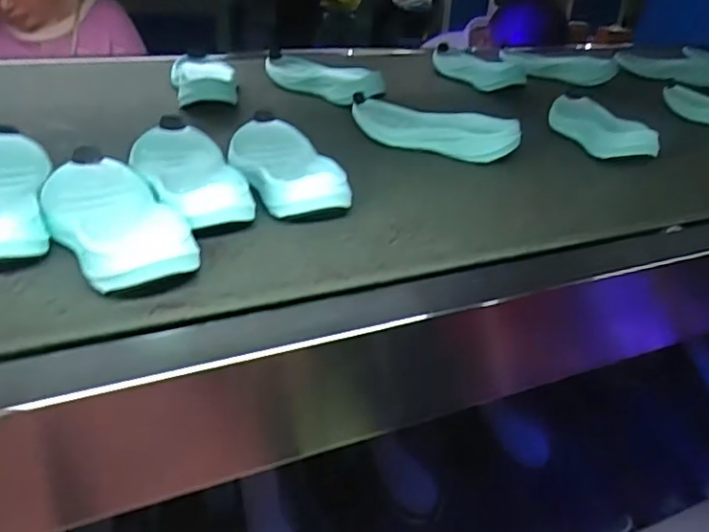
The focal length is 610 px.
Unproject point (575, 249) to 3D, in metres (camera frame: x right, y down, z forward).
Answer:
(0.183, -0.014, 0.497)

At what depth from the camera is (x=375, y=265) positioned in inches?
18.32

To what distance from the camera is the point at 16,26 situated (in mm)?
1263

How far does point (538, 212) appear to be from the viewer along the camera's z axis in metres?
0.57

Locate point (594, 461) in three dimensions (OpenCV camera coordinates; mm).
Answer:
(345, 281, 860)

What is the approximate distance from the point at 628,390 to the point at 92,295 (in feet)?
2.72

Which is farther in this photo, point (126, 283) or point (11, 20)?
point (11, 20)

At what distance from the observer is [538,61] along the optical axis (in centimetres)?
104.2

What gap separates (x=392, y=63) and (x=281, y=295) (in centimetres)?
77.3

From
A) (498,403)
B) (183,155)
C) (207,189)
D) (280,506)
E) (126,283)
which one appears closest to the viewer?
(126,283)

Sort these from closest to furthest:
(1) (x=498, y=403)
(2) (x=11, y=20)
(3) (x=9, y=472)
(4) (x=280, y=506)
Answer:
(3) (x=9, y=472) < (4) (x=280, y=506) < (1) (x=498, y=403) < (2) (x=11, y=20)

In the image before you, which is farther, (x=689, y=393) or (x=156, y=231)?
(x=689, y=393)

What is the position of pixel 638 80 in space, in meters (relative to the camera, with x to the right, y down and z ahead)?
(0.459, -0.299, 0.963)

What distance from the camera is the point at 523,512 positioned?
0.80m

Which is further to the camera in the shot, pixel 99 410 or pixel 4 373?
pixel 99 410

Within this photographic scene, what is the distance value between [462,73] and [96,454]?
2.445ft

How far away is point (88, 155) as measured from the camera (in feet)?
1.78

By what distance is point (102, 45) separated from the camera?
1.38 meters

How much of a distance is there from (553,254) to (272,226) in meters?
0.23

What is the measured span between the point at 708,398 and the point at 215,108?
2.960ft

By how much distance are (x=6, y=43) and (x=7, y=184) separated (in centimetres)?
99.6

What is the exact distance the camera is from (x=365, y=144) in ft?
2.27

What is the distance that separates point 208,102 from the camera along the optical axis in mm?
777
